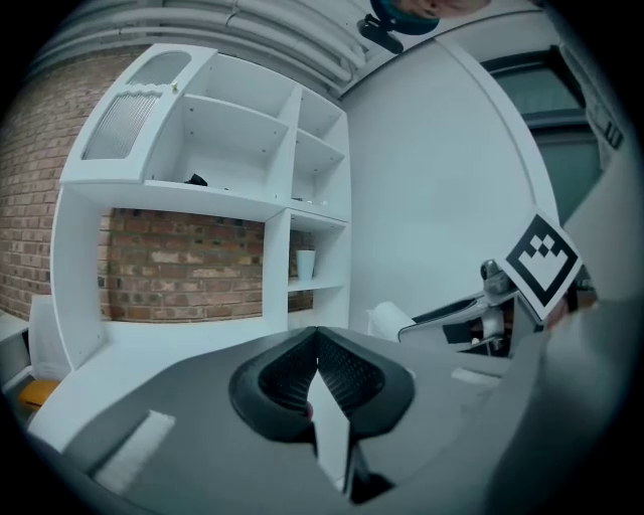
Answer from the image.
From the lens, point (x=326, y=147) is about 57.9 centimeters away.
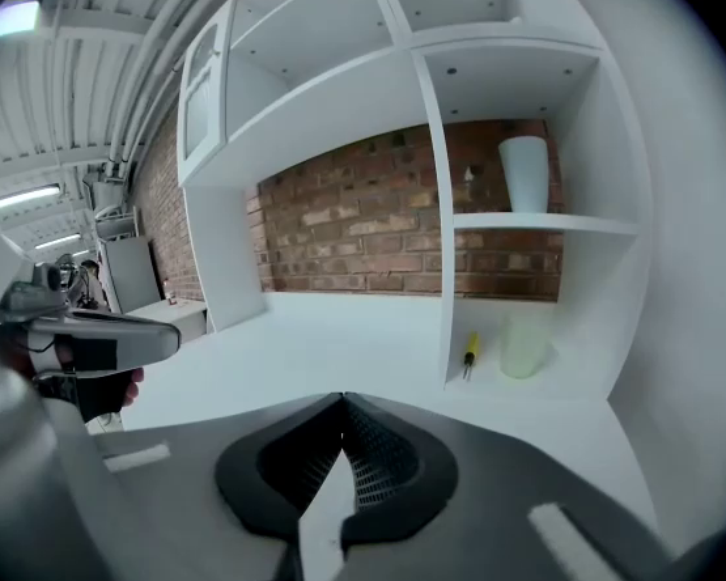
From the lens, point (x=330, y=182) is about 60.2 centimeters away.
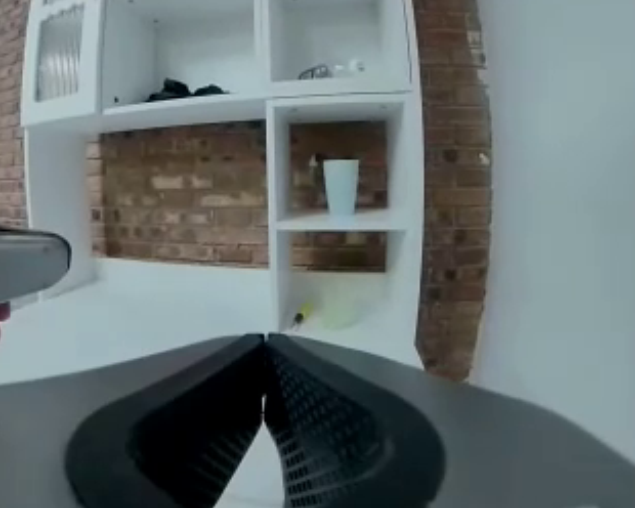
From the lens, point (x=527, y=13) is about 55.4 centimeters away.
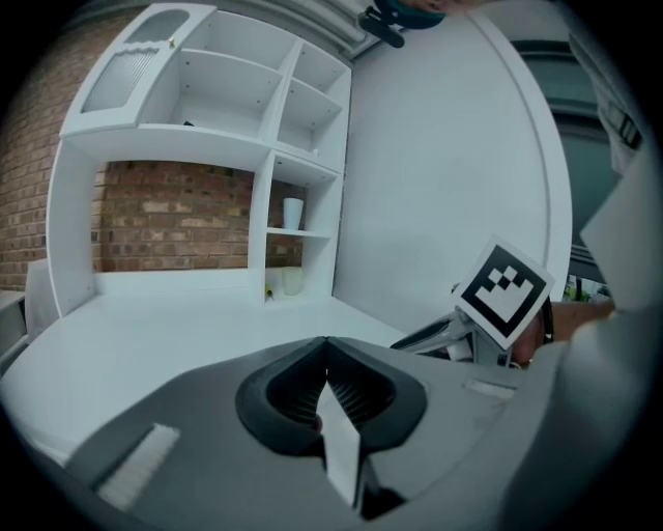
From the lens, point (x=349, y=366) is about 8.0 centimeters away.
